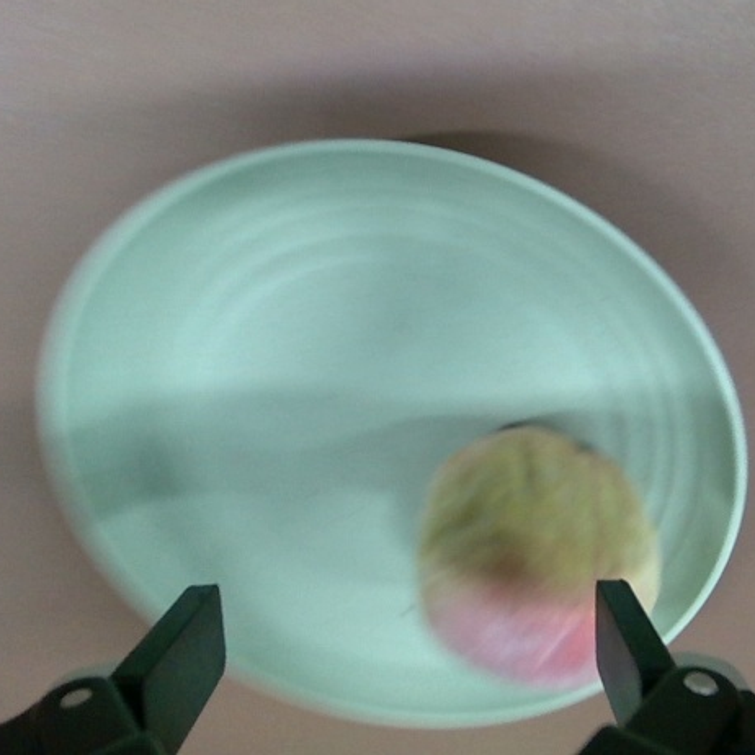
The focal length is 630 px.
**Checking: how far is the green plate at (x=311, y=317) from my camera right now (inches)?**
8.1 inches

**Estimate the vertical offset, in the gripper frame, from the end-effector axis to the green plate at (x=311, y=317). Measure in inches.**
up: 2.8 inches

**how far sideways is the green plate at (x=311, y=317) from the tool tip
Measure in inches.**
left: 1.3 inches

